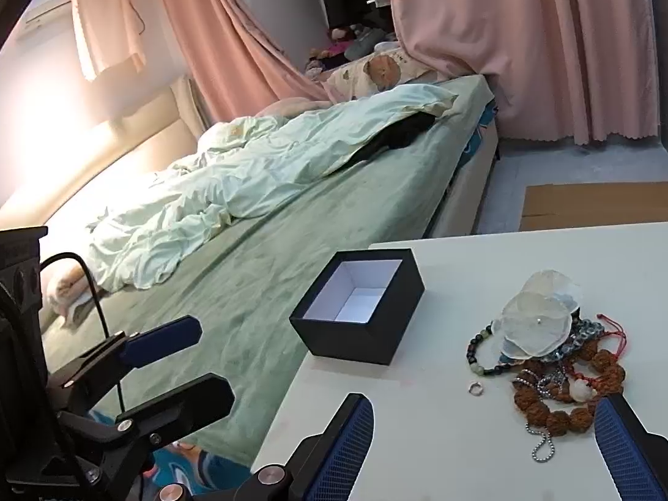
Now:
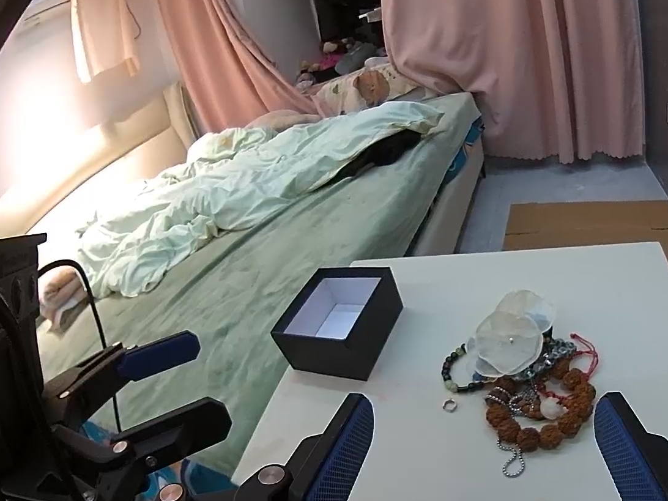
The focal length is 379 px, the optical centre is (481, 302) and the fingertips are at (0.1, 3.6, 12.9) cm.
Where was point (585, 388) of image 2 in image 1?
[615, 369]
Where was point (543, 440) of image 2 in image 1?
[574, 423]
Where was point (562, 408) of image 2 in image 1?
[592, 390]
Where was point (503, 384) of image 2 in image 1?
[531, 366]
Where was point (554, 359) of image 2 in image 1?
[582, 341]
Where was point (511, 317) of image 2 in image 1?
[538, 298]
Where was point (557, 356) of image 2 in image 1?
[586, 337]
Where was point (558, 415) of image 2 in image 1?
[588, 398]
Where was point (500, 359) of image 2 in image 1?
[527, 341]
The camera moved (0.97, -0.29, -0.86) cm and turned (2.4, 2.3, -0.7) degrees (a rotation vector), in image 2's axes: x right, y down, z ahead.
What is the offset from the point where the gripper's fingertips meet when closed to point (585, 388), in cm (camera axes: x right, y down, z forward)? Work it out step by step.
Same point in image 1: (615, 369)
Lens distortion: too large to triangulate
Estimated depth ≈ 29.7 cm
Right of the camera ≈ 8.5 cm
Down from the camera ≈ 7.0 cm
Offset = (right, down, depth) - fingertips = (8.5, 7.0, 29.7) - (0.1, 3.6, 12.9) = (8.4, 3.4, 16.8) cm
Between the fingers? no
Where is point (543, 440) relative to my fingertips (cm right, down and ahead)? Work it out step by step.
Same point in image 1: (574, 423)
Lens distortion: too large to triangulate
Estimated depth ≈ 27.2 cm
Right of the camera ≈ 4.7 cm
Down from the camera ≈ 10.5 cm
Offset = (right, down, depth) - fingertips = (4.7, 10.5, 27.2) - (0.1, 3.6, 12.9) = (4.6, 6.9, 14.3) cm
Between the fingers? no
